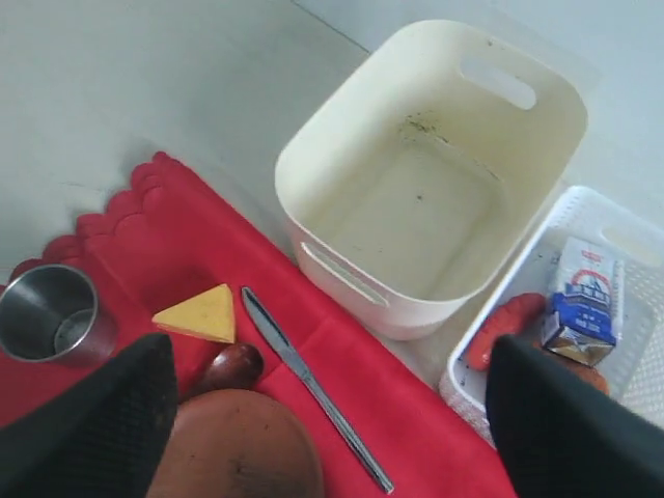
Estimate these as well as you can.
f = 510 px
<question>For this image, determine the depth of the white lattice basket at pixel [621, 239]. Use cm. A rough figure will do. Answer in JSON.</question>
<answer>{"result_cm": 45}</answer>
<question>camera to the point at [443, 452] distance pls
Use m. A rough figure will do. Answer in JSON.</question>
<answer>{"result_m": 0.42}</answer>
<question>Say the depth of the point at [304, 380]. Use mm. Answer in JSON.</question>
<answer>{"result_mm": 447}</answer>
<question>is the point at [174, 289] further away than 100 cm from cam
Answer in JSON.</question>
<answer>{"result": false}</answer>
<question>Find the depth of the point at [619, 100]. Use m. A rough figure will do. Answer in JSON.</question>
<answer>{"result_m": 0.44}</answer>
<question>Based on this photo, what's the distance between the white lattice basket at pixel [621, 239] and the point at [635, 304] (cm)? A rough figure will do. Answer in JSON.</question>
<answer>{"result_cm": 8}</answer>
